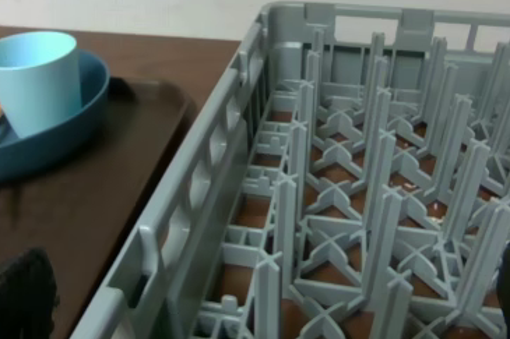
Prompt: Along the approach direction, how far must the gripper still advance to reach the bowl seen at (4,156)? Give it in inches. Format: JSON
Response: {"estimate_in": 9}

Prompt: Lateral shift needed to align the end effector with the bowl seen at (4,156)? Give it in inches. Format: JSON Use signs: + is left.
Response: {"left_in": 8}

